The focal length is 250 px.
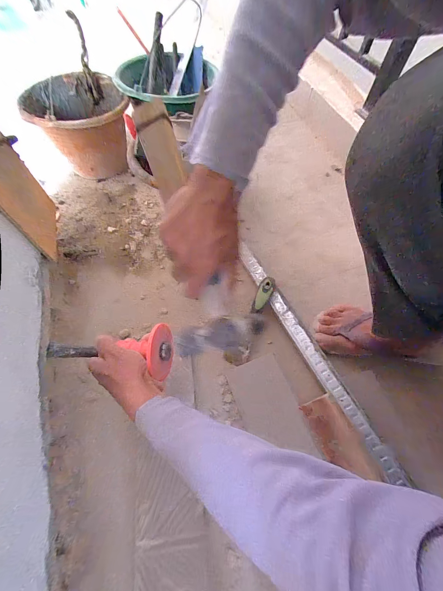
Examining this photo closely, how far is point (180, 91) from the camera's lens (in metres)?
0.737

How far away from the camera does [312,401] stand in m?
0.421

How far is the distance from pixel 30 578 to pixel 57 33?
6.210ft

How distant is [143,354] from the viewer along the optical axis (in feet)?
1.114

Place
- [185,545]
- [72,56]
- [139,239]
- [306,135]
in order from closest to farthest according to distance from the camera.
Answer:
[185,545]
[139,239]
[306,135]
[72,56]

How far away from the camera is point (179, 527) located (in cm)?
36.1

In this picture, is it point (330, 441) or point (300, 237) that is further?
point (300, 237)

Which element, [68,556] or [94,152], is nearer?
[68,556]

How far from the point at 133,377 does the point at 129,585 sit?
28.1 cm

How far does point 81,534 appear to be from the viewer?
0.332 m

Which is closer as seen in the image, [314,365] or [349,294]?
[314,365]

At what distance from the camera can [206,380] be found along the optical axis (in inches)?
18.11

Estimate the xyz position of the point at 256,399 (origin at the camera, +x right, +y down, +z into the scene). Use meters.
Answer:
(0.062, 0.185, 0.449)

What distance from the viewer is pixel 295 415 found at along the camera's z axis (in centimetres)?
42.9

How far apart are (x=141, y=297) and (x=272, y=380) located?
1.033 ft

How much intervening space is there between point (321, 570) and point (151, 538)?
0.992ft

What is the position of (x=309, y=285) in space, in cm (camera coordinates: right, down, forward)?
(19.6, -2.3, 56.1)

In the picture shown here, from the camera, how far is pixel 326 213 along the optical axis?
66.6 cm

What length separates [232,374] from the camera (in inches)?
18.46

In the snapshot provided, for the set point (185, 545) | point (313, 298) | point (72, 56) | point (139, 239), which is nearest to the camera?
point (185, 545)

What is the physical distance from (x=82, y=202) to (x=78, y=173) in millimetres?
99

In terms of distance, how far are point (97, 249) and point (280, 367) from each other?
47.8 cm

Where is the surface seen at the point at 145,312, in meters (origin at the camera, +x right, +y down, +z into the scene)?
(-0.157, 0.035, 0.524)
